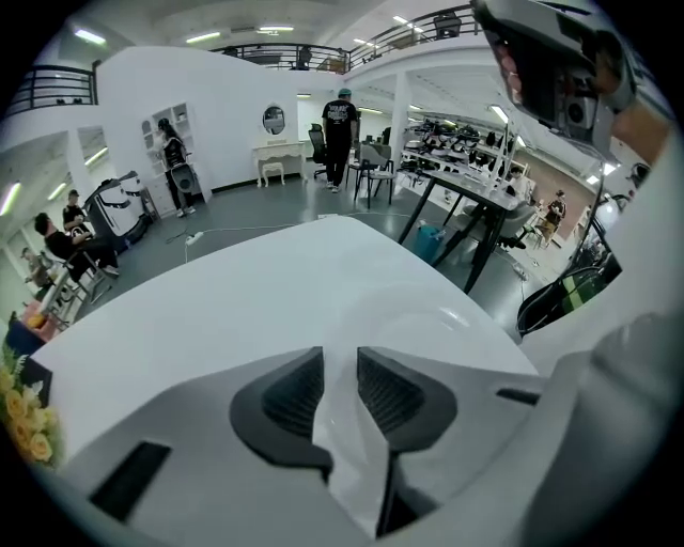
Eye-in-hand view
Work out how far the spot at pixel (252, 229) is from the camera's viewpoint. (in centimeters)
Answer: 173.3 centimeters
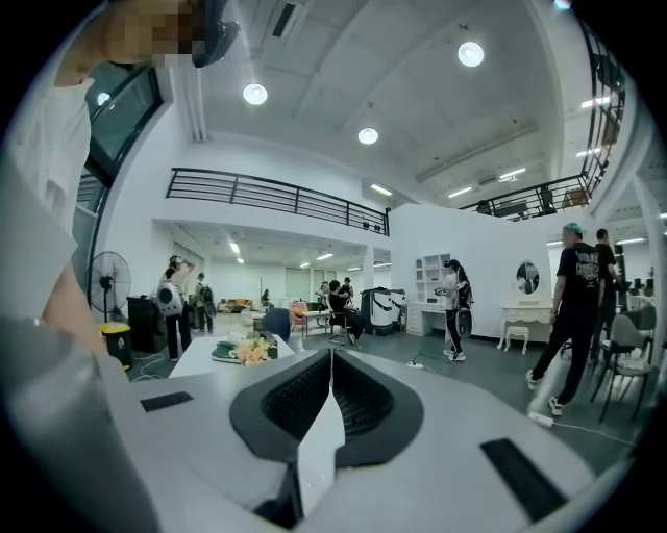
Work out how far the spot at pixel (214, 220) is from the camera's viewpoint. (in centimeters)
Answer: 270.9 centimeters
